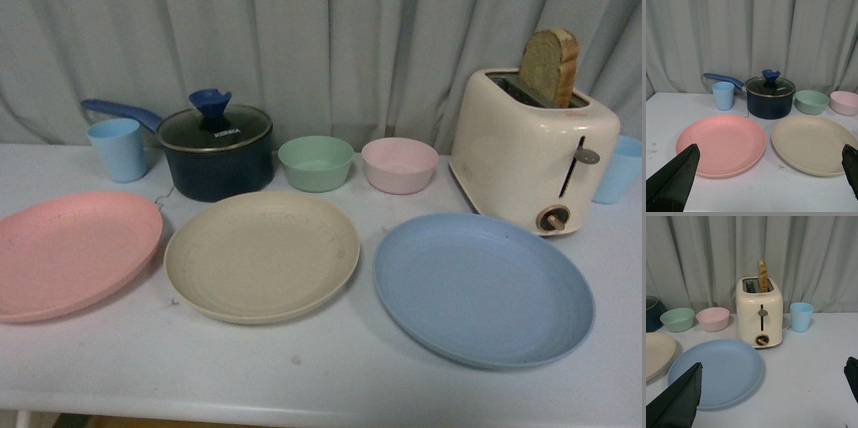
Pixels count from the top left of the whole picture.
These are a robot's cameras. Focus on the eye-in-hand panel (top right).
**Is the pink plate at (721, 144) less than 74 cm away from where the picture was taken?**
Yes

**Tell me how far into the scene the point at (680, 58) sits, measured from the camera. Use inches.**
24.8

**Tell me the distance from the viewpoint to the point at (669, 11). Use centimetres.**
55.1

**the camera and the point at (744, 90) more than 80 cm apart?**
No

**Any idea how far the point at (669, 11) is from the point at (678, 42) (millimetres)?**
95

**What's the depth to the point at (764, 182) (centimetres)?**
37.5

